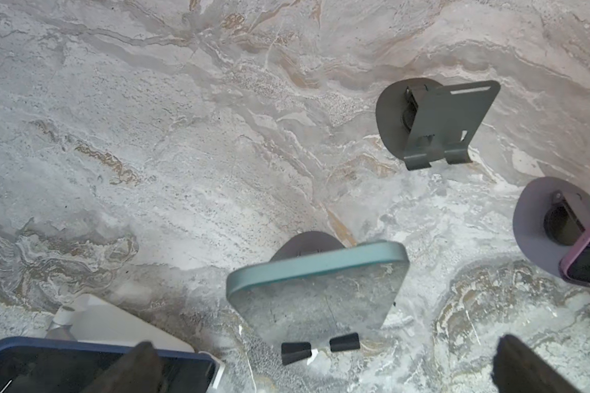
Question: Give the along-axis distance from the fingertip plane to the teal phone at (317, 296). No need to be exact. Tell me briefly.
Answer: Roughly 4 centimeters.

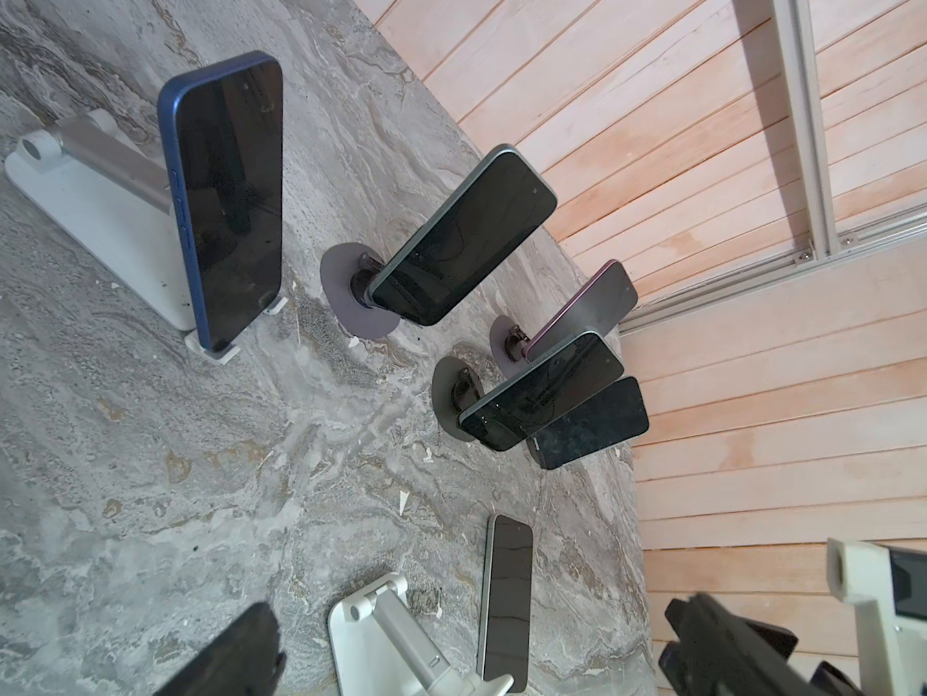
Question: Give the along-axis distance from the fingertip plane to the blue phone at (234, 200). No need to be exact. Tell me briefly.
Answer: Roughly 17 centimeters.

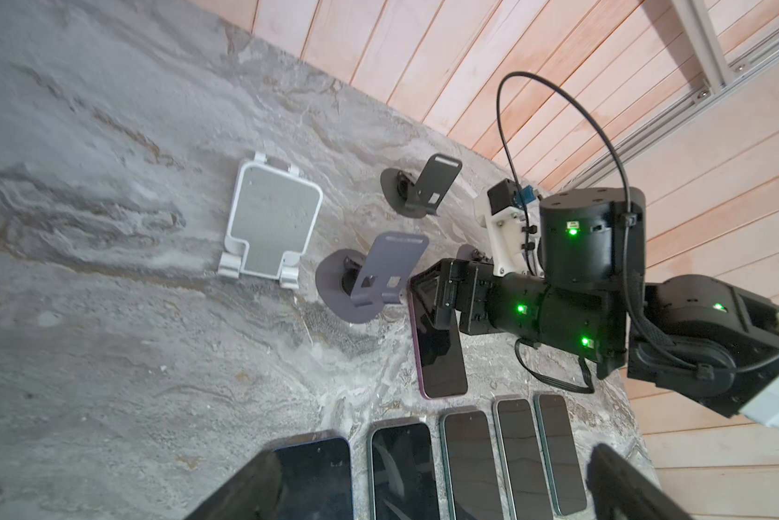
Question: Give the along-axis distance from the fingertip plane to the phone at (440, 360). No need to be exact. Tell me briefly.
Answer: Roughly 25 centimeters.

